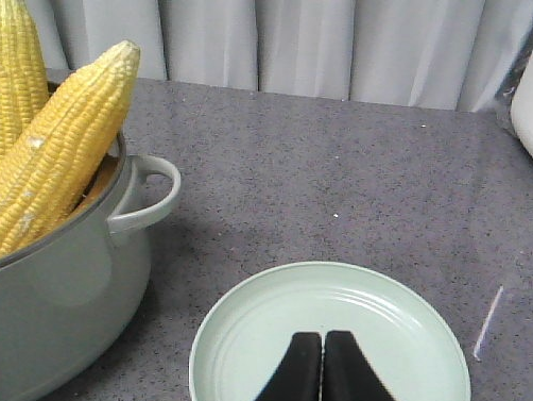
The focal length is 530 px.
### Robot, is the corn near (45, 172) under 0.58 meters from your finger tips? True or false?
true

### left/right distance from the fingertips to the light green plate
I need it in m. Use signs: + is right.
0.067

### What's the depth of the light green plate in this frame in m?
0.410

